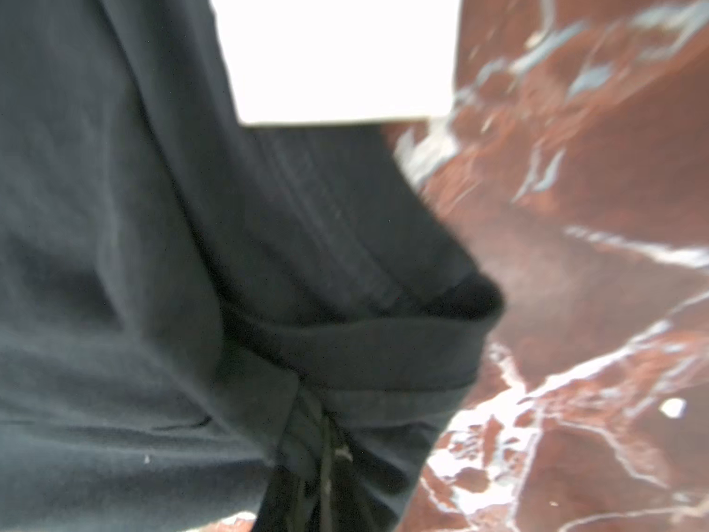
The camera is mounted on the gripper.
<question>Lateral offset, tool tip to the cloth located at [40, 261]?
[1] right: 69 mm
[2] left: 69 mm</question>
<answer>2</answer>
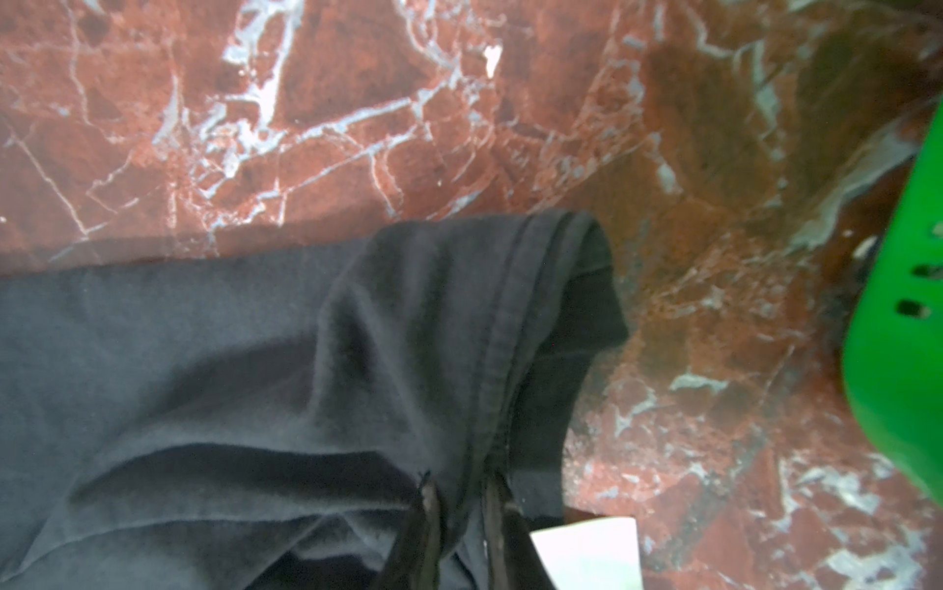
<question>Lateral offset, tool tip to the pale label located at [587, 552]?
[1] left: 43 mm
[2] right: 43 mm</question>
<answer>2</answer>
